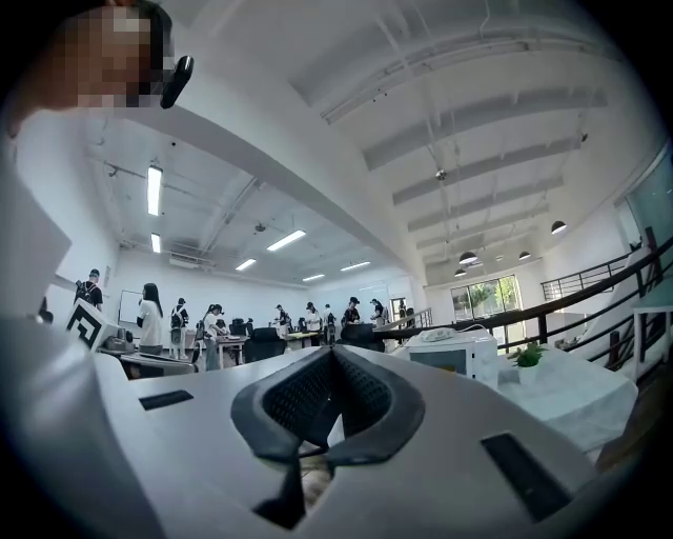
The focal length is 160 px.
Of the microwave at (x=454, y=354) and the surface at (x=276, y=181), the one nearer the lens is the microwave at (x=454, y=354).
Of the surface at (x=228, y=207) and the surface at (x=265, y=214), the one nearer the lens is the surface at (x=228, y=207).
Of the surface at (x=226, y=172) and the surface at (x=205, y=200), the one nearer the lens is the surface at (x=226, y=172).
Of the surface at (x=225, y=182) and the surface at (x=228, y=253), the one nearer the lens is the surface at (x=225, y=182).
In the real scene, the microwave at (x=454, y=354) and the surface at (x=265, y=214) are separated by 4.16 meters, point to point.
